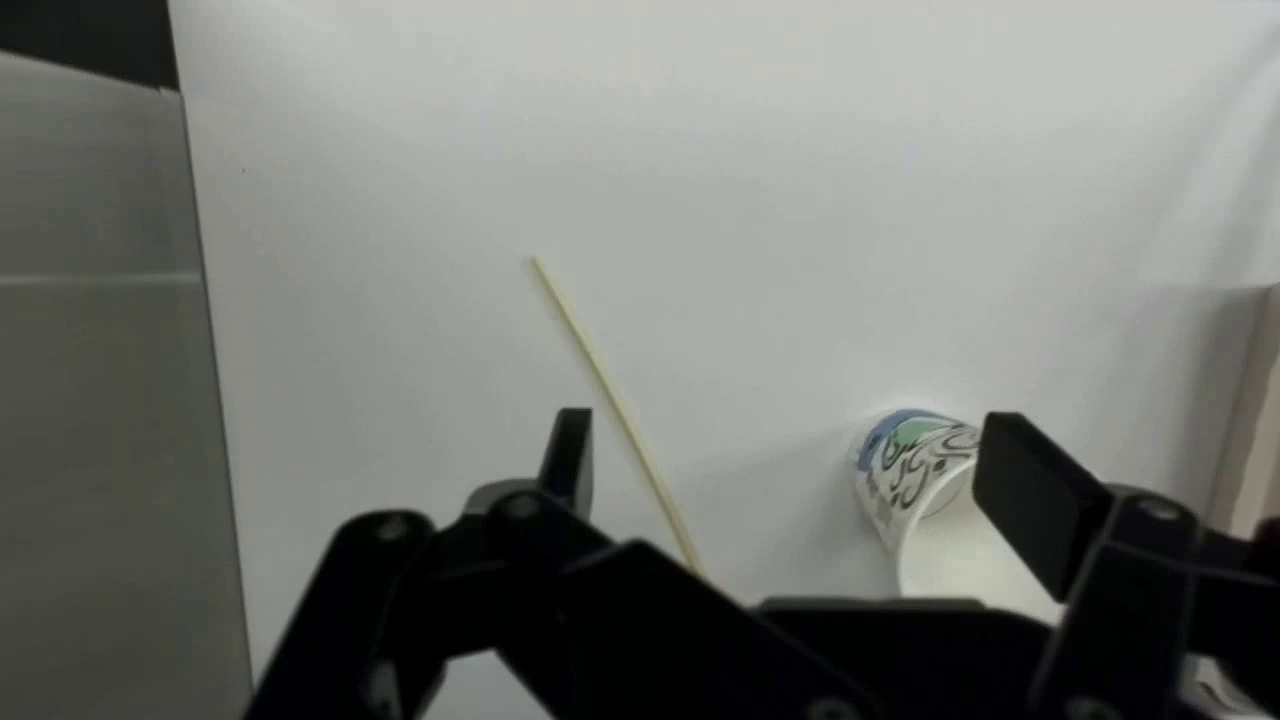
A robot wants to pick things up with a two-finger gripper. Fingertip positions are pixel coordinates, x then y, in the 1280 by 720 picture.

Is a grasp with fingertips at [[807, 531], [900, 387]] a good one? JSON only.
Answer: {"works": false, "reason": "misses"}

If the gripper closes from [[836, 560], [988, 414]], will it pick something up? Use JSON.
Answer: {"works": true}

